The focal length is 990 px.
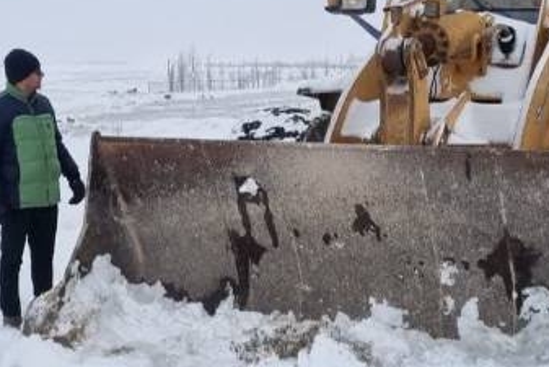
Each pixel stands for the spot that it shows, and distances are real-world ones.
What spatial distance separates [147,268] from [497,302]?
62.8 inches

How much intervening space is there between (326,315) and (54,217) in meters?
1.87

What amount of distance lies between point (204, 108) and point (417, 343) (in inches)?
819

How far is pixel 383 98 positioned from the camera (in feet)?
16.0

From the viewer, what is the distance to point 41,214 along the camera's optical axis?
5.33 m

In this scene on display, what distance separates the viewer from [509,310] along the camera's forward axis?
402cm

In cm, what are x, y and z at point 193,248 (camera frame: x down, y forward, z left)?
(30, 454, 37)

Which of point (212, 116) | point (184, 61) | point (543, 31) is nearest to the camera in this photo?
point (543, 31)

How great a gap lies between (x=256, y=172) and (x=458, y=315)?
41.9 inches

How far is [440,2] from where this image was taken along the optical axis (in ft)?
16.6

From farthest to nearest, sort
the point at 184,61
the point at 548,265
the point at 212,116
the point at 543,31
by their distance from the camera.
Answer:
1. the point at 184,61
2. the point at 212,116
3. the point at 543,31
4. the point at 548,265

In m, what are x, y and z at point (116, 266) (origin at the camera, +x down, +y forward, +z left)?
(0.39, 4.61, 0.74)

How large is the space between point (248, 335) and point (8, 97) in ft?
6.49

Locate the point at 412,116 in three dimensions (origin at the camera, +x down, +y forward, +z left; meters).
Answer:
(-0.32, 4.77, -0.67)

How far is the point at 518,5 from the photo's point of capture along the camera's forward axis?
5.88m

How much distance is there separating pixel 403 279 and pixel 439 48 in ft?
4.67

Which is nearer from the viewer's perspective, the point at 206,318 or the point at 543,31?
the point at 206,318

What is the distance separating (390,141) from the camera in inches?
189

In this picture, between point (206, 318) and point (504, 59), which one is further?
point (504, 59)

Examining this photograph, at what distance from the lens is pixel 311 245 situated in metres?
4.34

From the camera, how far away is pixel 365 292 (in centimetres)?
424

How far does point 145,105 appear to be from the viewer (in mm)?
26432
